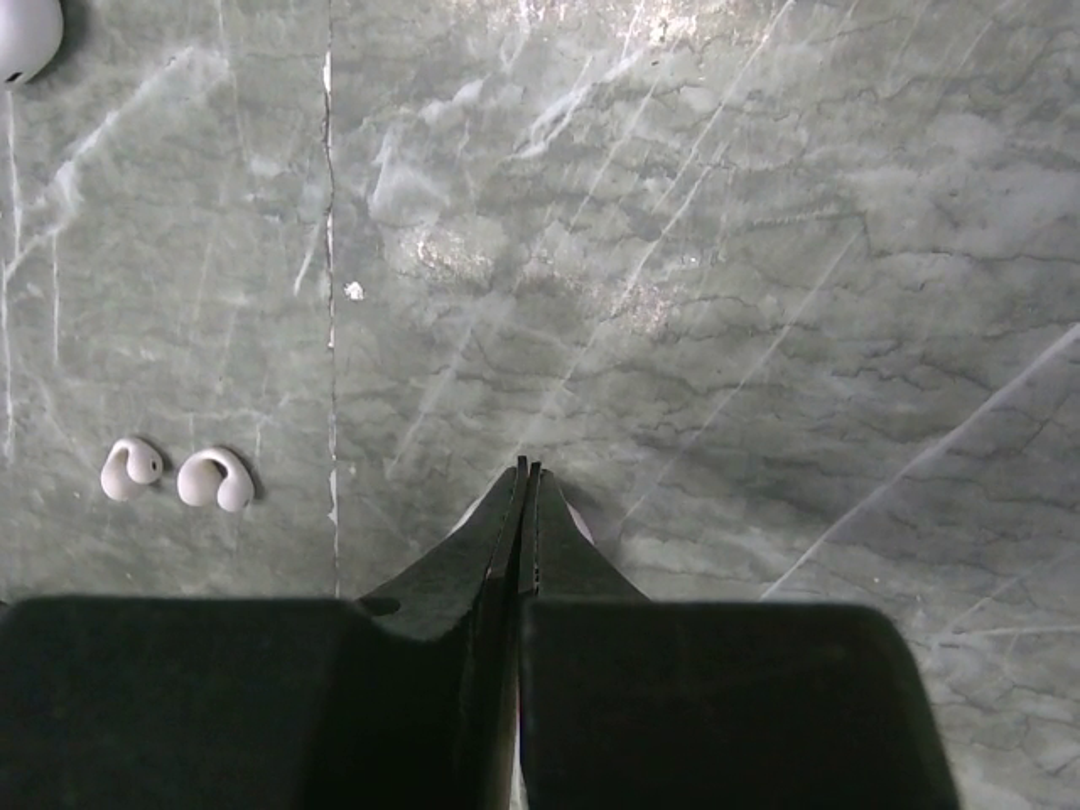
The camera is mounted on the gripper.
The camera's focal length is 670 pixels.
**Question:** Can I get the width of the earbud at (199, 481)?
a: 46 millimeters b: 27 millimeters c: 78 millimeters d: 16 millimeters
**Answer:** b

**Question:** In this picture, how far from the camera is the earbud at (199, 481)?
a: 1128 millimeters b: 519 millimeters c: 238 millimeters
**Answer:** c

